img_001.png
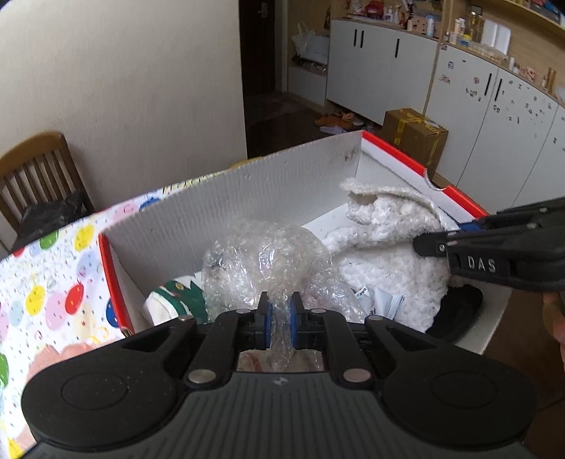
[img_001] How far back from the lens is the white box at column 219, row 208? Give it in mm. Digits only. 224
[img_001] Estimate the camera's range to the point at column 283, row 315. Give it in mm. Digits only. 145
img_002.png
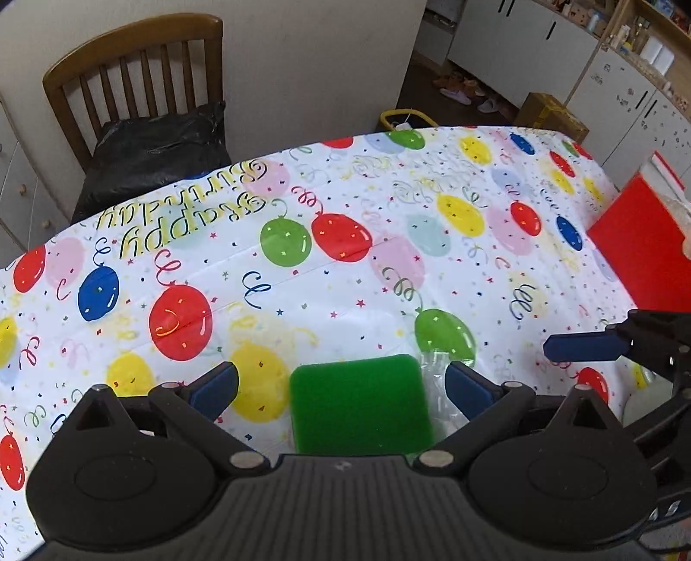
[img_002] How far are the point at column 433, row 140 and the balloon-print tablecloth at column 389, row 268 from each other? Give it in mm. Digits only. 184
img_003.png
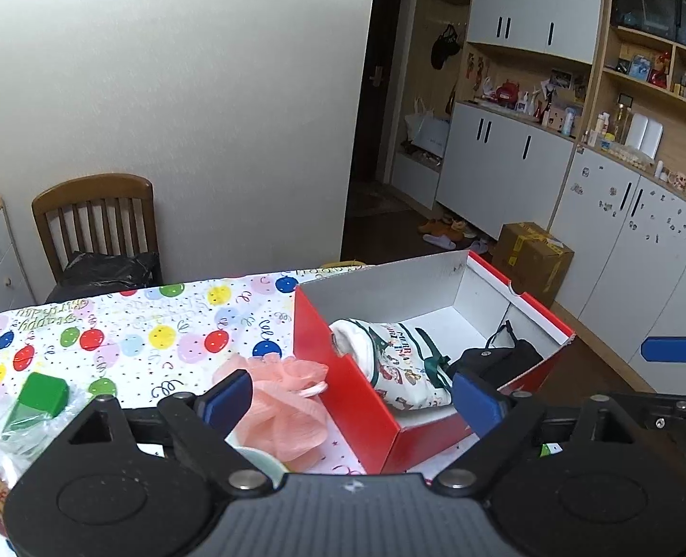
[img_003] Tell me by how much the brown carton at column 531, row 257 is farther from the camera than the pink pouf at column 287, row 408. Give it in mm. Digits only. 1368
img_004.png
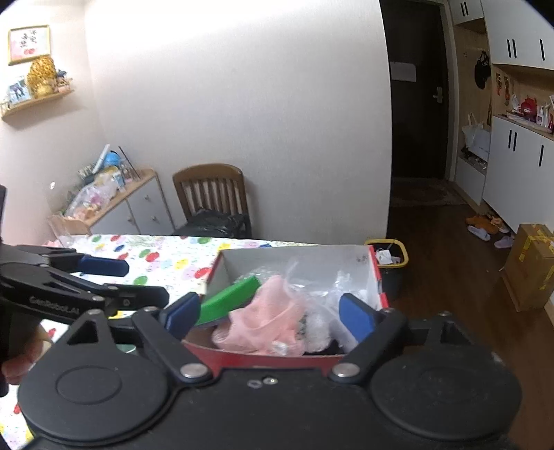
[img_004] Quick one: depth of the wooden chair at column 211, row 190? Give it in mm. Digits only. 1393
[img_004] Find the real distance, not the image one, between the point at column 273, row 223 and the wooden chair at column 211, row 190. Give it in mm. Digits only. 391
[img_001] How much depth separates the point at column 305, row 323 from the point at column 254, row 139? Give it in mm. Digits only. 1899
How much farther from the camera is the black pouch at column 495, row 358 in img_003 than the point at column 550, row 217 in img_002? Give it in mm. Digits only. 120
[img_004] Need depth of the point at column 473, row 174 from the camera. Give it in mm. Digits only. 1921
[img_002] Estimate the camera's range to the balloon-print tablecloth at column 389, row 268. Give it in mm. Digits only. 230
